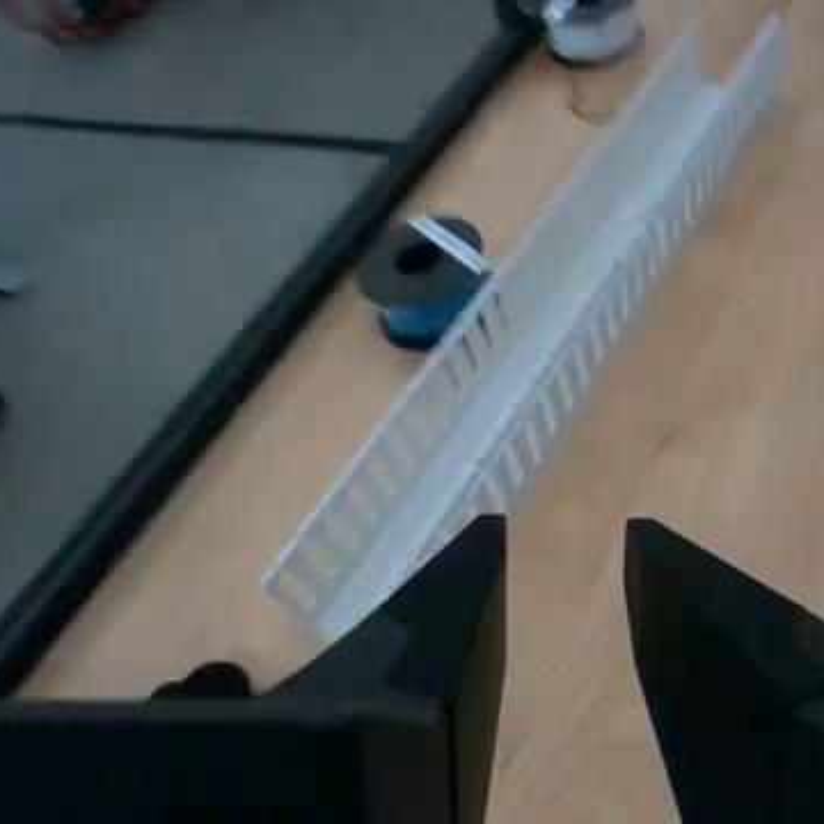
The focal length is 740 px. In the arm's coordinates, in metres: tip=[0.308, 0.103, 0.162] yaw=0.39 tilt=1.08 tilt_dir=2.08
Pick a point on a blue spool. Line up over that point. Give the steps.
Blue spool: pixel (422, 264)
Where the gripper would land: (654, 822)
Gap right in the image ≈ -0.083 m
Gap up in the image ≈ 0.260 m
Image right, in the arm's axes = (cos(yaw), sin(yaw)) = (cos(0.39), sin(0.39)) = (0.925, 0.380)
Image up, in the arm's axes = (-sin(yaw), cos(yaw)) = (-0.380, 0.925)
Move = gap right · image right + gap up · image up = -0.083 · (0.925, 0.380) + 0.260 · (-0.380, 0.925) = (-0.176, 0.209) m
New position = tip + move = (0.308, 0.103) + (-0.176, 0.209) = (0.132, 0.312) m
Length of the move = √((-0.176)² + 0.209²) = 0.273 m
Lined up before the move (within 0.02 m)? 0.273 ≥ 0.02, so no
